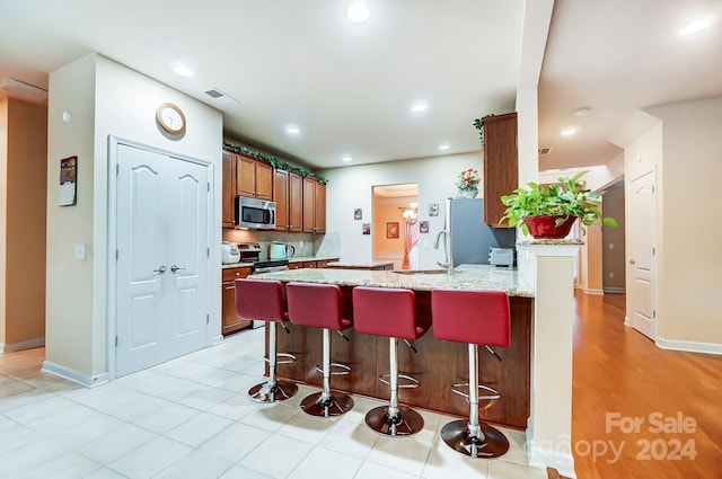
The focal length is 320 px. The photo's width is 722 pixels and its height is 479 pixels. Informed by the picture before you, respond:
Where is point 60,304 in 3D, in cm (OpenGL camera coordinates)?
(-272, -59, -288)

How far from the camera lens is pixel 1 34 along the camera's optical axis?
243 centimetres

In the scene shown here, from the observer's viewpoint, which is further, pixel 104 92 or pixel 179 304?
pixel 179 304

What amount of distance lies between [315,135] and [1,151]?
3538 mm

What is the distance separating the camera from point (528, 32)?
206 cm

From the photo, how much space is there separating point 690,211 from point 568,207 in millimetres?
3278

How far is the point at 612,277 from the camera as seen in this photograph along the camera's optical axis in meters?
7.55

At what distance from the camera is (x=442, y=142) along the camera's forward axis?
4969 millimetres

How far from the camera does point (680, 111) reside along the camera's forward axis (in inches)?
141

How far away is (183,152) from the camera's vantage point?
3371 millimetres

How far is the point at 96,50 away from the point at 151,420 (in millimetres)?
2938

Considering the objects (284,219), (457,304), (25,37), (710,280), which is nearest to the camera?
(457,304)

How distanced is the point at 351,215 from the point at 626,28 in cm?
475

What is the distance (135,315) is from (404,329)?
2.54m

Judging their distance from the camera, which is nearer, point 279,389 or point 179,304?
point 279,389

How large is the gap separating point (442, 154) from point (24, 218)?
5786 millimetres

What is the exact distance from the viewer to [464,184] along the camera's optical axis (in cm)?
411

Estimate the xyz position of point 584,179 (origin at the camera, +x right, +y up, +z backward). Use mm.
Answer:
(4950, 1322, -7031)

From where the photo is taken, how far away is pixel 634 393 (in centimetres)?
255

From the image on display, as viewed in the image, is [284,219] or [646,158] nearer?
[646,158]

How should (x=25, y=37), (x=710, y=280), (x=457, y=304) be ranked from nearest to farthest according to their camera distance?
(x=457, y=304)
(x=25, y=37)
(x=710, y=280)

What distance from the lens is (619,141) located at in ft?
15.0

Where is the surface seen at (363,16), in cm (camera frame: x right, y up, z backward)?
(2, 155, -220)
